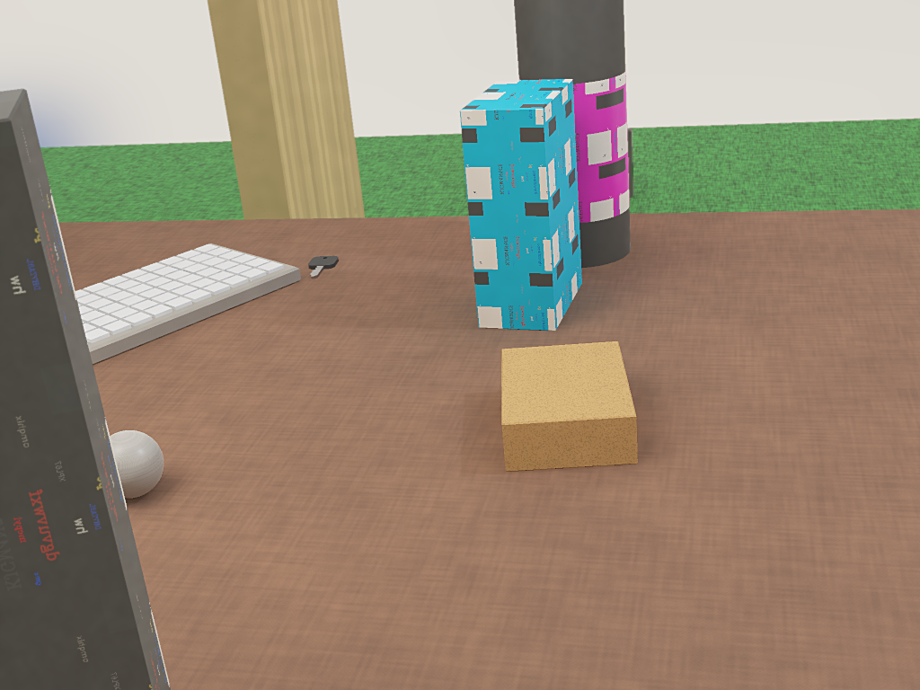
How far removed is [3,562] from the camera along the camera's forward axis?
382 millimetres

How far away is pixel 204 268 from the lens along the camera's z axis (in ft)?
3.261

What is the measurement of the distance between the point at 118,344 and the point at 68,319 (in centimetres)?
51.3

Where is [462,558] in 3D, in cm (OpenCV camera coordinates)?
(0.1, 11.0, 58.8)

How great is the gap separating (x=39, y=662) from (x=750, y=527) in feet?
1.164

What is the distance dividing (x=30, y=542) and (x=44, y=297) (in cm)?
8.7

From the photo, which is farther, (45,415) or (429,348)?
(429,348)

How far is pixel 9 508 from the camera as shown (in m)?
0.375

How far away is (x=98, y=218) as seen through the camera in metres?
4.492

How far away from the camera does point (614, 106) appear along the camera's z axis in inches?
36.15

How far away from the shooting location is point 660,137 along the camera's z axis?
16.056 feet

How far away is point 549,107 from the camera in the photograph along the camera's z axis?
0.794m

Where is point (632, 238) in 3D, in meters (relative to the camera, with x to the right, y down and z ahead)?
(0.154, -0.095, 1.019)

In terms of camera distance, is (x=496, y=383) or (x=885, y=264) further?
(x=885, y=264)

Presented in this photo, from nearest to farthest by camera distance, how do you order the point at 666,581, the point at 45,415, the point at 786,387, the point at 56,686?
the point at 45,415 → the point at 56,686 → the point at 666,581 → the point at 786,387

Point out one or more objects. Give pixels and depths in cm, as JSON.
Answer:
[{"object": "key", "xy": [322, 264], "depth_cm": 101.6}, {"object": "box", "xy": [567, 407], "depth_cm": 66.2}]

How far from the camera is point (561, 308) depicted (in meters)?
0.860

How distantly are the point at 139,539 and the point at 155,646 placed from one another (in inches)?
7.36
